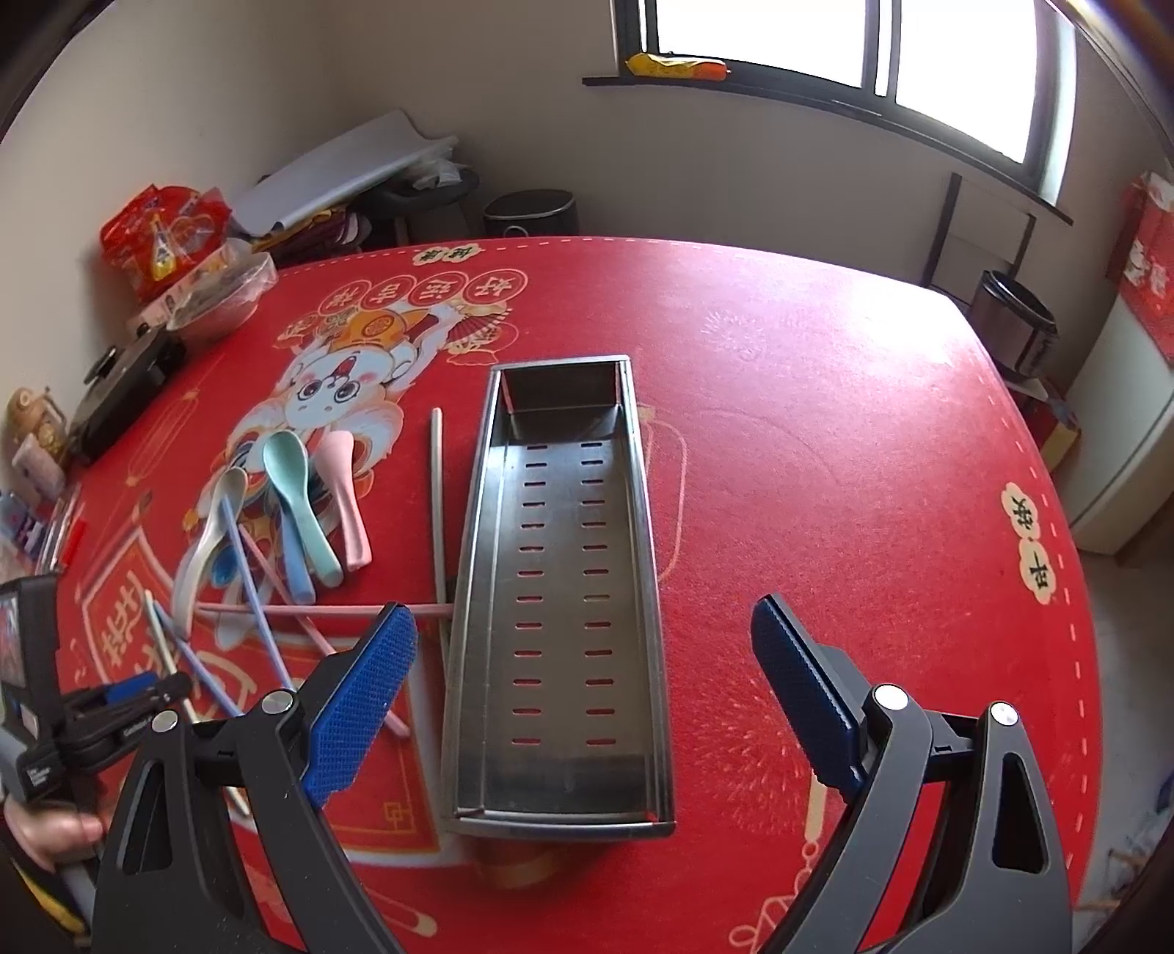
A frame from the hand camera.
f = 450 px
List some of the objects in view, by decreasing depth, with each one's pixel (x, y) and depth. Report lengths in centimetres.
1. black trash can: [535, 212]; 95.5 cm
2. clear plastic container: [223, 300]; 43.6 cm
3. pink spoon: [332, 456]; 30.3 cm
4. green spoon: [285, 457]; 30.2 cm
5. blue spoon: [302, 591]; 24.3 cm
6. metal slotted tray: [556, 726]; 20.3 cm

